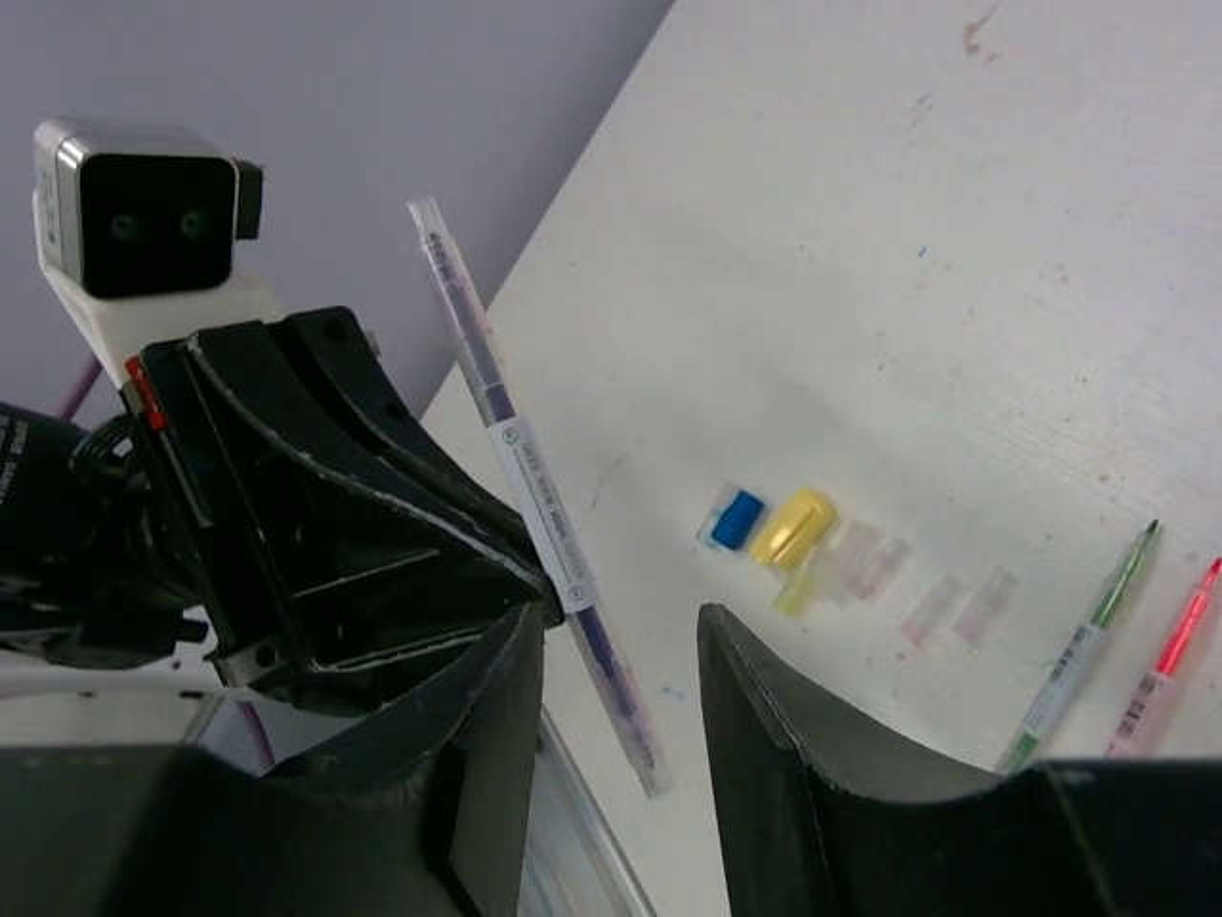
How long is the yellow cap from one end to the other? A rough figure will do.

Roughly 4 cm

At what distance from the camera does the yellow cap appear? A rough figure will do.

Roughly 37 cm

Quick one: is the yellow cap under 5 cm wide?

Yep

